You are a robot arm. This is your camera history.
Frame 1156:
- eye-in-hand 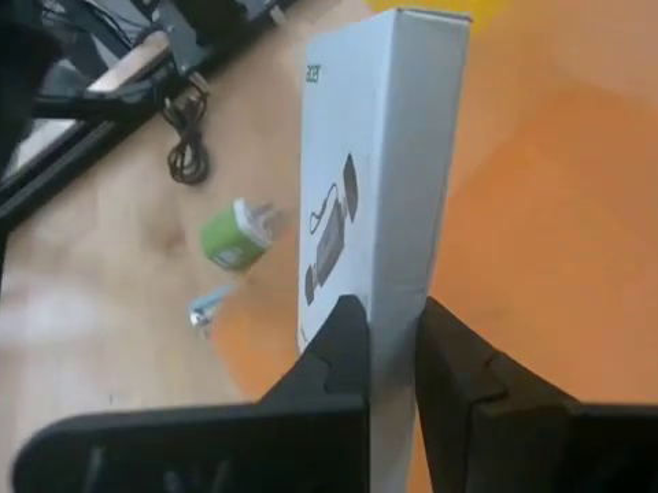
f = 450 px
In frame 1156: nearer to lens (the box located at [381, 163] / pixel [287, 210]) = The box located at [381, 163]
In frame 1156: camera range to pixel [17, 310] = 0.446 meters
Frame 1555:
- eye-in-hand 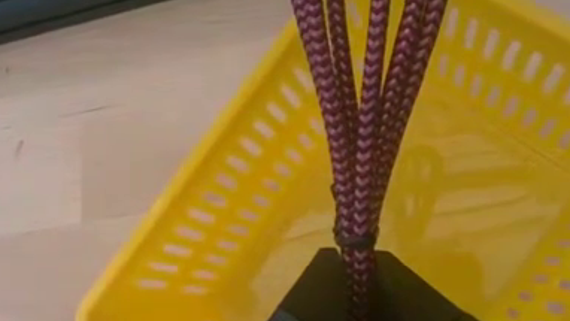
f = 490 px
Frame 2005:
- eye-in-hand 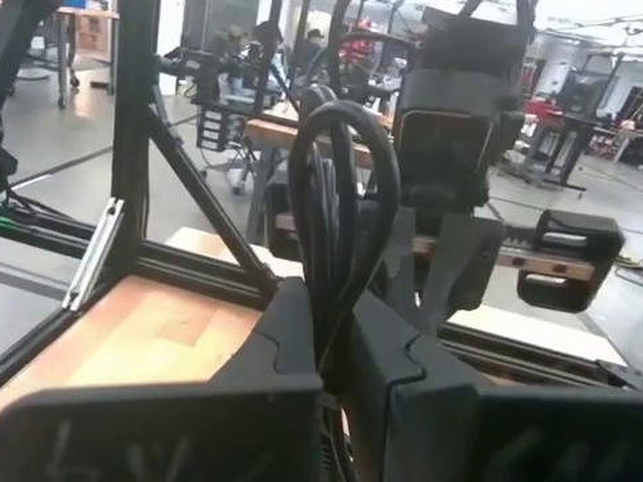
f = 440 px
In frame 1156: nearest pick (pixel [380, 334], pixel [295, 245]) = Pixel [380, 334]
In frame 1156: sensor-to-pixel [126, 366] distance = 0.329 meters
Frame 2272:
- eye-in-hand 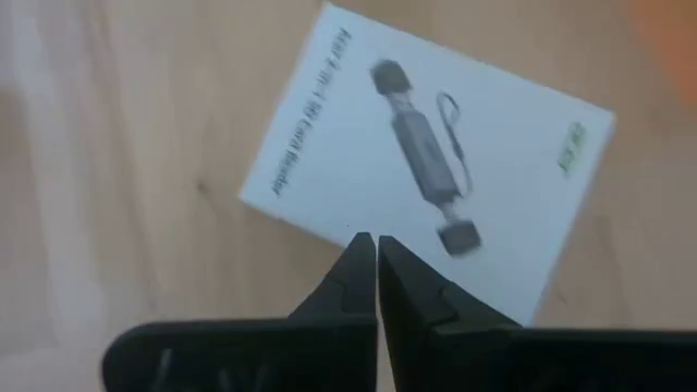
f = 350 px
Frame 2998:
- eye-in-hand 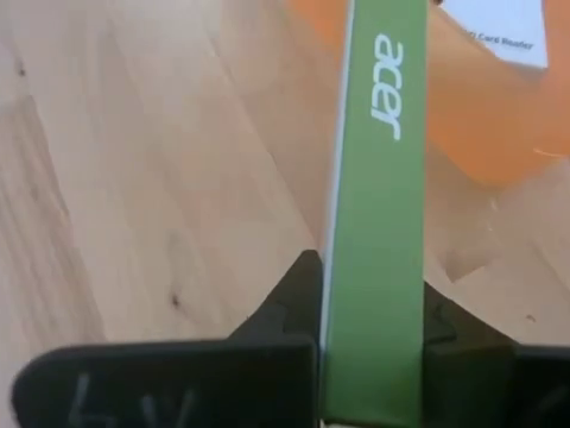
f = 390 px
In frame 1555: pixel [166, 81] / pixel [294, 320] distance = 0.190 meters
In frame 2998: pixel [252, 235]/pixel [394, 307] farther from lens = Pixel [252, 235]
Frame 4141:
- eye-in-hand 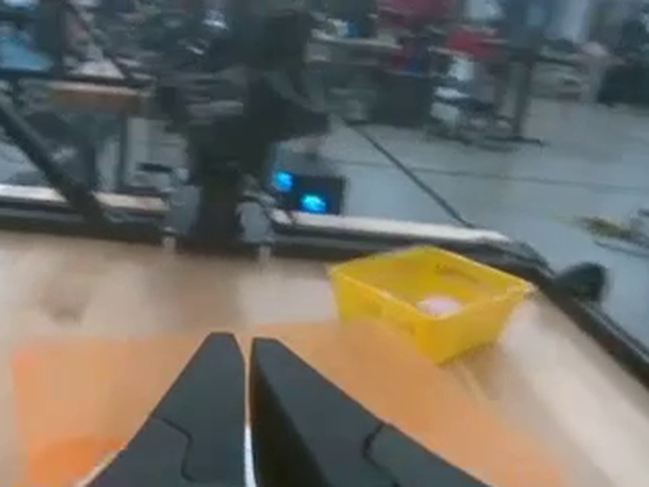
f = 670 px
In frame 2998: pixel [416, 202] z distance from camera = 0.073 meters
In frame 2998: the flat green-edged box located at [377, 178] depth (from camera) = 0.074 meters
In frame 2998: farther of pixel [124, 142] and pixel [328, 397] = Pixel [124, 142]
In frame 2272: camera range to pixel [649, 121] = 0.144 meters
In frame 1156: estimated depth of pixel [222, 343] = 0.293 meters
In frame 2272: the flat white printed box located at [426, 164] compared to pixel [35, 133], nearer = The flat white printed box located at [426, 164]
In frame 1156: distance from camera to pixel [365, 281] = 0.092 meters
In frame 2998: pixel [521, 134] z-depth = 0.195 meters
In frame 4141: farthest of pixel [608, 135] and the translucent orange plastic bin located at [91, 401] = Pixel [608, 135]
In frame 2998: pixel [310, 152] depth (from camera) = 0.199 meters
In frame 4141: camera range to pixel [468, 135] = 5.097 meters
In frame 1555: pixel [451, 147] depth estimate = 0.185 meters
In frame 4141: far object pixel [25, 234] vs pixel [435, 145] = Pixel [435, 145]
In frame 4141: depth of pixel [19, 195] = 0.829 meters
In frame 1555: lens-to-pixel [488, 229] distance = 0.173 meters
